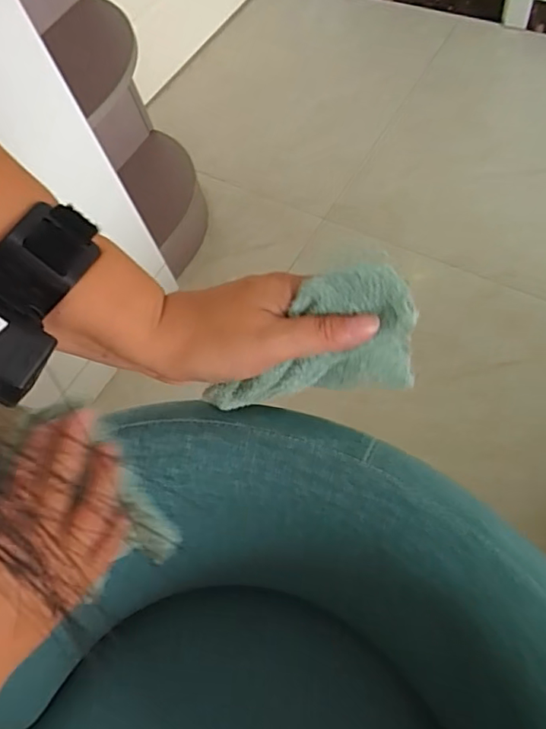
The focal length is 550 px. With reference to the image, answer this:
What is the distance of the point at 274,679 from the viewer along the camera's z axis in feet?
1.76

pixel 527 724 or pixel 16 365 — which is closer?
pixel 16 365

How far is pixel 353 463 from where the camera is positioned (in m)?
0.30

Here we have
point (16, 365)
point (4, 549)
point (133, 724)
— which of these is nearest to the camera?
point (16, 365)

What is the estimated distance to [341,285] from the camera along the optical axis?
0.911 ft

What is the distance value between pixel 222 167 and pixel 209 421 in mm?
1584

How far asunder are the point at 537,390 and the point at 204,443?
95.0 cm

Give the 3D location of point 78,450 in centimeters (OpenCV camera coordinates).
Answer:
(-11.6, 5.2, 32.9)

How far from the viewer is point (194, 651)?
1.827 ft

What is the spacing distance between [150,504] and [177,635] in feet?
0.95

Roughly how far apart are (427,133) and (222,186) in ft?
2.03

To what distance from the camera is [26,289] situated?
0.25 metres

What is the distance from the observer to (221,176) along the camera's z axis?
1.74 metres

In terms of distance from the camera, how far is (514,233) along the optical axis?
4.187ft

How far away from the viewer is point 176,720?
21.26 inches

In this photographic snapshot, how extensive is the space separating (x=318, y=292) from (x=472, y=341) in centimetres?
94.3

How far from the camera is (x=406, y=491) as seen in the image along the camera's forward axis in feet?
0.95

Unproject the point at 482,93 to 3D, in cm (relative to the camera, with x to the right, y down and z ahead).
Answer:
(56.6, -73.1, 147.6)

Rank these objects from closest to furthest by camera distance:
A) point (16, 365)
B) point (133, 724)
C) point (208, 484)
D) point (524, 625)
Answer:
point (16, 365) < point (524, 625) < point (208, 484) < point (133, 724)

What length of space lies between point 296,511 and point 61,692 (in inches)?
16.54

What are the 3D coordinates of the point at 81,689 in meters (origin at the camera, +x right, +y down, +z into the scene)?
(-0.197, 0.335, 0.566)

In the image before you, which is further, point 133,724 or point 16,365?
point 133,724

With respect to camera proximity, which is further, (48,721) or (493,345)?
(493,345)
